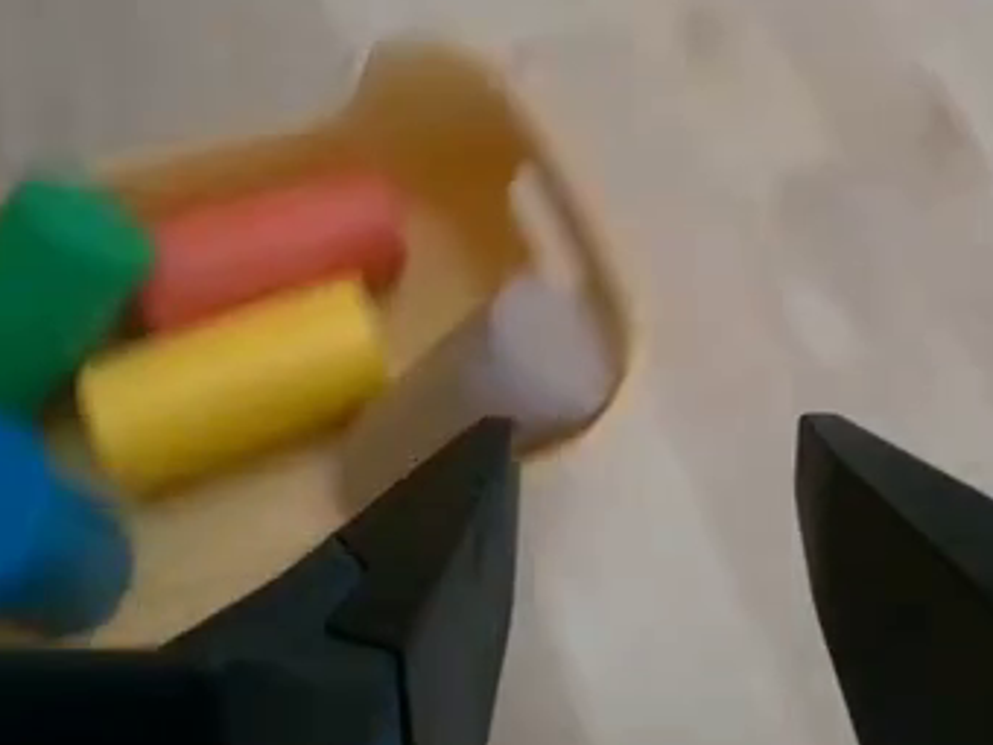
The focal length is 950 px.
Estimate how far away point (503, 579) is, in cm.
9.6
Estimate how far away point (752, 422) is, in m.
0.247
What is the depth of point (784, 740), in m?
0.212
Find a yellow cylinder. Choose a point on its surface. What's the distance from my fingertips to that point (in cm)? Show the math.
Where the fingertips would meet: pixel (657, 450), depth ≈ 10.9 cm
Yellow cylinder: pixel (217, 390), depth ≈ 19.6 cm
Forward = object depth − fingertip depth = 19.6 − 10.9 = 8.7 cm
Right of the fingertips ≈ -8.3 cm
Down from the fingertips ≈ 0.2 cm
Distance = √(forward² + right² + down²) = √(8.7² + (-8.3)² + 0.2²) = 12.0 cm
